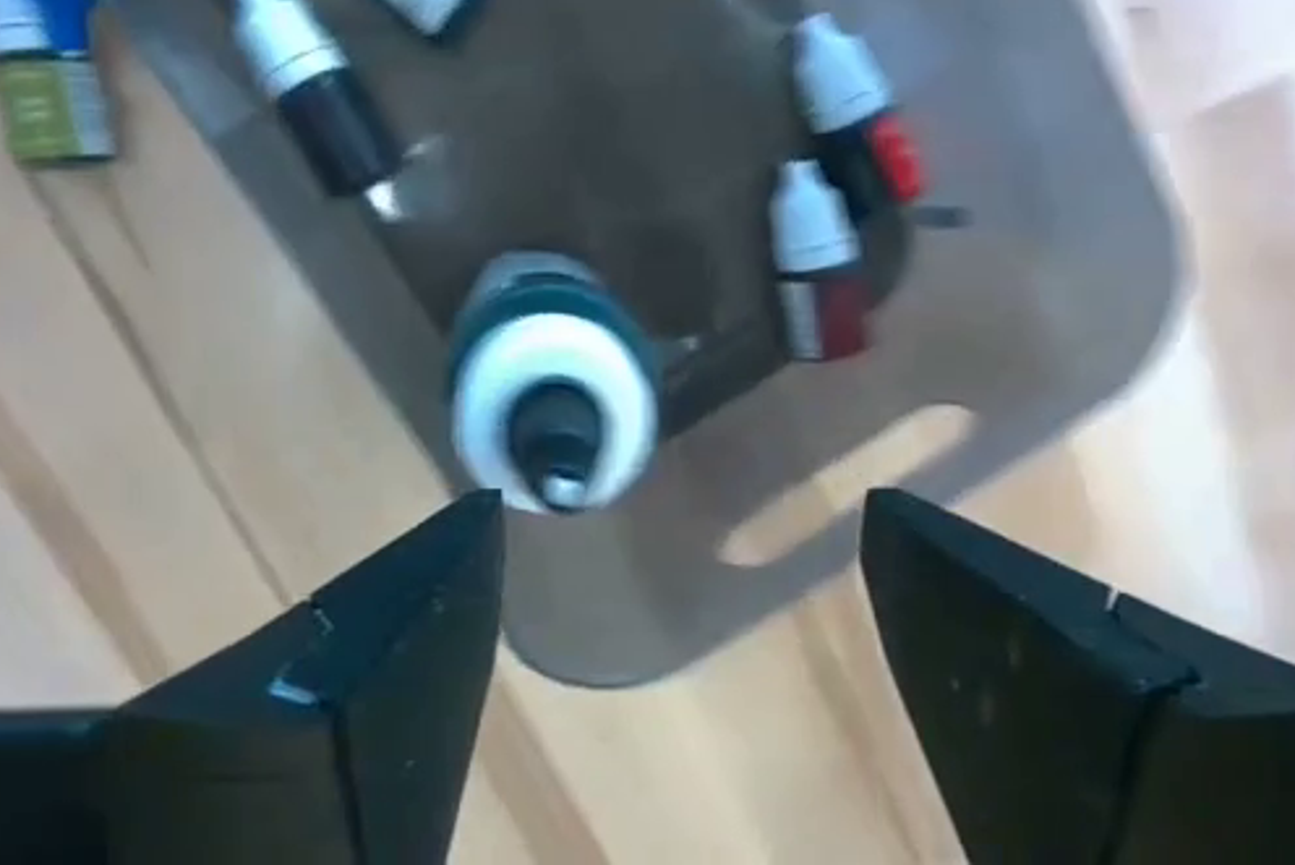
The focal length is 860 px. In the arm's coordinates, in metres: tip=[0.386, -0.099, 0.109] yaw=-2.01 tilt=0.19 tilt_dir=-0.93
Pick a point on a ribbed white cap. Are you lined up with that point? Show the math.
Ribbed white cap: at (815, 241)
Going straight down, the gripper lands at: (621, 380)
Gap right in the image ≈ 0.043 m
Gap up in the image ≈ 0.037 m
Image right, in the arm's axes = (cos(yaw), sin(yaw)) = (cos(-2.01), sin(-2.01)) = (-0.425, -0.905)
Image up, in the arm's axes = (-sin(yaw), cos(yaw)) = (0.905, -0.425)
Move = gap right · image right + gap up · image up = 0.043 · (-0.425, -0.905) + 0.037 · (0.905, -0.425) = (0.015, -0.055) m
New position = tip + move = (0.386, -0.099) + (0.015, -0.055) = (0.401, -0.154) m
Length of the move = √(0.015² + (-0.055)²) = 0.057 m
Lined up (within 0.02 m)? 0.057 ≥ 0.02, so no
